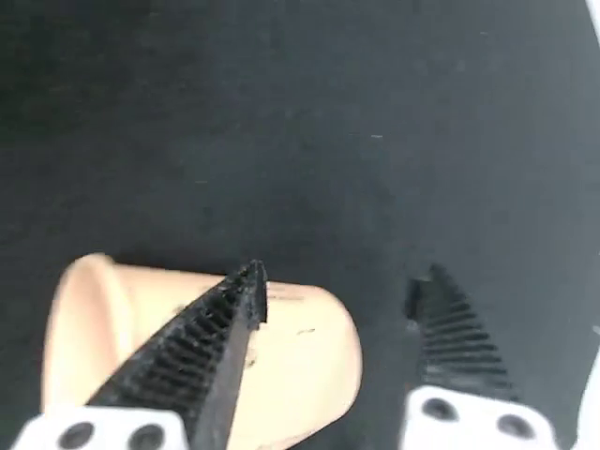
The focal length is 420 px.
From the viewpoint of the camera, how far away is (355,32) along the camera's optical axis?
7.58 inches

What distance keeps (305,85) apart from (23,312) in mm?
130

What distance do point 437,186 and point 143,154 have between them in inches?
6.25

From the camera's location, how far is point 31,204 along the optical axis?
0.414 feet

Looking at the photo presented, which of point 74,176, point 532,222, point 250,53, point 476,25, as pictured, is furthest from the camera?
point 532,222

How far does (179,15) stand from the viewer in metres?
0.15

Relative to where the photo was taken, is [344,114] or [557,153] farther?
[557,153]

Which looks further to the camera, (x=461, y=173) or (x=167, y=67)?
(x=461, y=173)

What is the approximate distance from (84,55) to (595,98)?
0.38 meters

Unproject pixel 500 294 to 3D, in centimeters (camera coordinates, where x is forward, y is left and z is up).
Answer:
(28.1, -13.5, -5.0)

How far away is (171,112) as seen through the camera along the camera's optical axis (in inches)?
5.81

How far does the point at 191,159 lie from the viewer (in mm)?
153

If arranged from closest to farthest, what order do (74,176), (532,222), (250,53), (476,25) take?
(74,176), (250,53), (476,25), (532,222)

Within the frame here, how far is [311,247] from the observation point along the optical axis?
188 mm

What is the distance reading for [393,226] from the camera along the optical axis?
0.714 ft

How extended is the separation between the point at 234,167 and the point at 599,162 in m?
0.34

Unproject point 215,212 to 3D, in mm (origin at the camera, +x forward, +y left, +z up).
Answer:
(160, 30, 3)

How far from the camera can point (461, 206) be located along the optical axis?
9.87 inches

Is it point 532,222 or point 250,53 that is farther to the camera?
point 532,222

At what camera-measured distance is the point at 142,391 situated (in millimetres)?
85

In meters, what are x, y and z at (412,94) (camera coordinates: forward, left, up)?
(0.217, -0.060, 0.064)

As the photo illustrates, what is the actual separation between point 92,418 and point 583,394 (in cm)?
43.9
